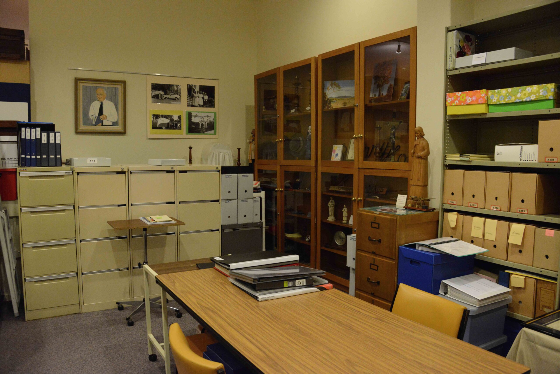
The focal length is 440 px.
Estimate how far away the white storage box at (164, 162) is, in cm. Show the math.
Endpoints: (148, 162), (185, 162)
Physical size ≈ 39.2 cm
Size in the image = 185 − 148 = 37 px
Depth = focal length × physical size ÷ size in the image = 440 × 39.2 ÷ 37 = 466.2 cm
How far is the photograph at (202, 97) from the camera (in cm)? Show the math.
Endpoints: (187, 95), (214, 95)
Physical size ≈ 31.7 cm
Size in the image = 214 − 187 = 27 px
Depth = focal length × physical size ÷ size in the image = 440 × 31.7 ÷ 27 = 516.6 cm
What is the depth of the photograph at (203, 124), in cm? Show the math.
Endpoints: (186, 123), (216, 123)
Physical size ≈ 35.9 cm
Size in the image = 216 − 186 = 30 px
Depth = focal length × physical size ÷ size in the image = 440 × 35.9 ÷ 30 = 526.5 cm
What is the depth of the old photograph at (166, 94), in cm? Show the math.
Endpoints: (151, 93), (181, 94)
Physical size ≈ 34.2 cm
Size in the image = √((181 − 151)² + (94 − 93)²) = 30 px
Depth = focal length × physical size ÷ size in the image = 440 × 34.2 ÷ 30 = 501.6 cm
